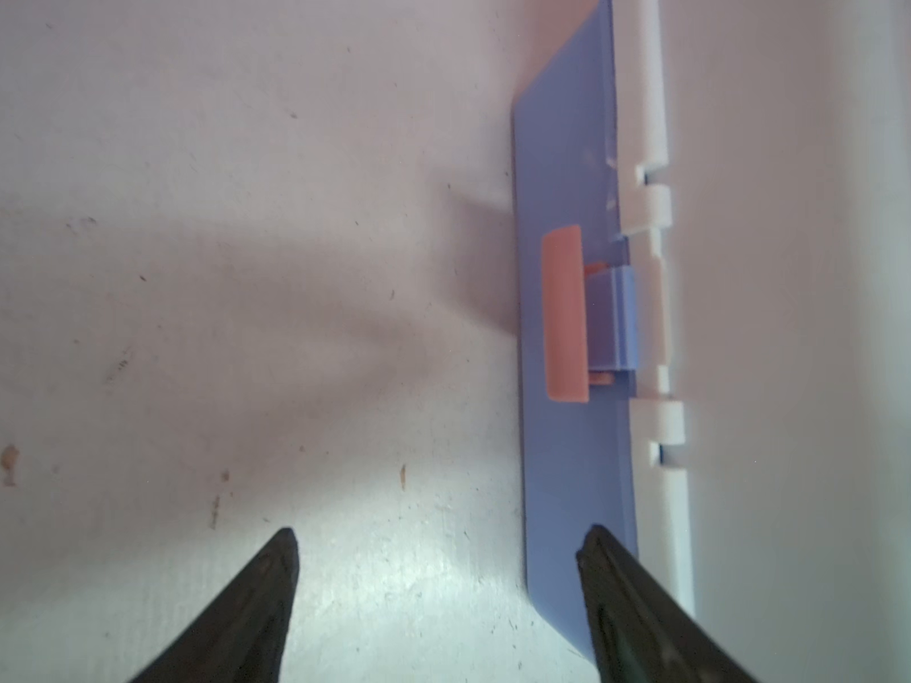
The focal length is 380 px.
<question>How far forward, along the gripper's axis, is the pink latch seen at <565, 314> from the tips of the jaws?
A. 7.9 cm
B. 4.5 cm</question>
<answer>B</answer>
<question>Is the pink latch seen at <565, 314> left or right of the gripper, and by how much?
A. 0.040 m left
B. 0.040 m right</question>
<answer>B</answer>
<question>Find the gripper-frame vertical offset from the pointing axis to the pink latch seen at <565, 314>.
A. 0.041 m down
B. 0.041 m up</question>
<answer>B</answer>
